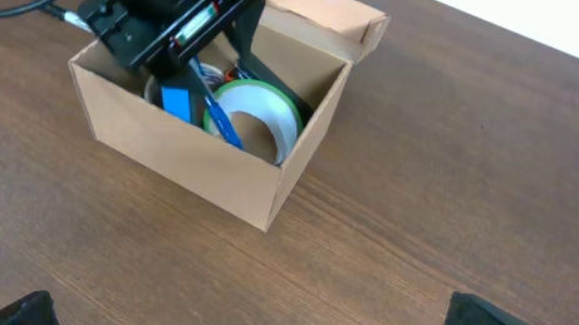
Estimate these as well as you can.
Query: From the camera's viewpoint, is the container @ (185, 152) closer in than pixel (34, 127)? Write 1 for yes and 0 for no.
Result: 1
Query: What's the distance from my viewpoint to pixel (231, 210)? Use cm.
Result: Estimated at 36.3 centimetres.
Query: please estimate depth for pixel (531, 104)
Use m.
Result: Its depth is about 0.520 metres.
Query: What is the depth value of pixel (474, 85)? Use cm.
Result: Approximately 52.3 centimetres.
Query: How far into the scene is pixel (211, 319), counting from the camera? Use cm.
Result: Estimated at 31.5 centimetres.
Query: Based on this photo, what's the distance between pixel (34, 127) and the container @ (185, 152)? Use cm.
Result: approx 18.3 centimetres
